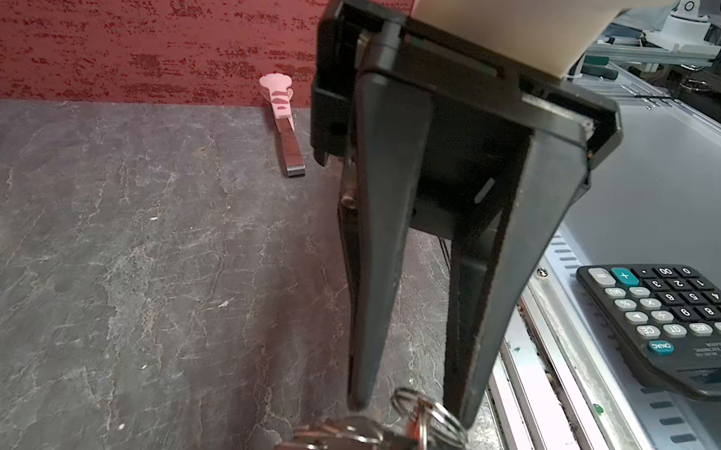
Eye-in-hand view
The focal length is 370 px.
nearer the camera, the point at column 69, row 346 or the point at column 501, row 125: point at column 501, row 125
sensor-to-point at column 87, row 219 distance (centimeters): 39.6
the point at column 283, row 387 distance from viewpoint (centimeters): 25.0
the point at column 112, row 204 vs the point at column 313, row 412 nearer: point at column 313, row 412
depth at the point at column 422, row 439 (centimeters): 8.7
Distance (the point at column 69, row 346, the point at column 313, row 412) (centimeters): 17.3
